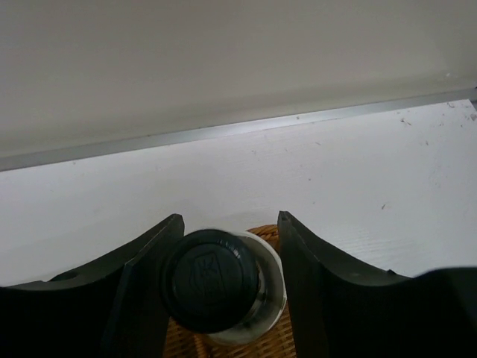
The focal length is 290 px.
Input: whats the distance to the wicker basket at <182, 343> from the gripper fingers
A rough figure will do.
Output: 217 millimeters.
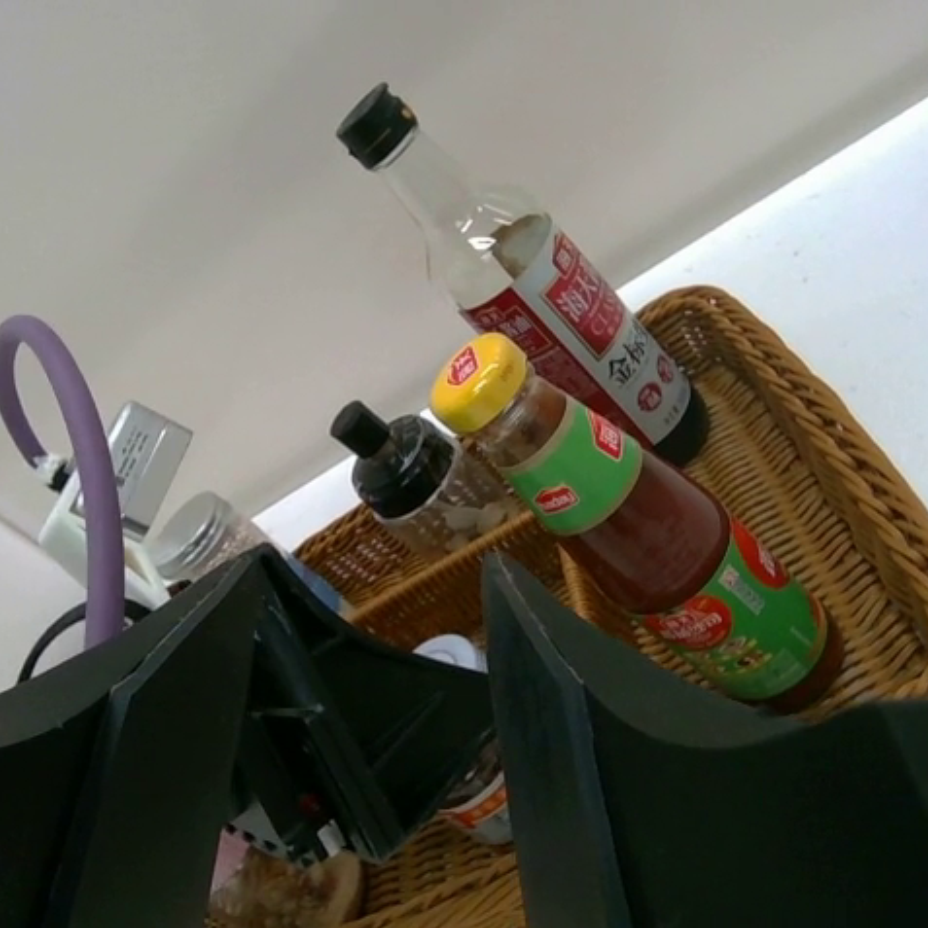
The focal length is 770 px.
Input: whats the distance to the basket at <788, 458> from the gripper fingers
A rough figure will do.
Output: 297 millimeters.
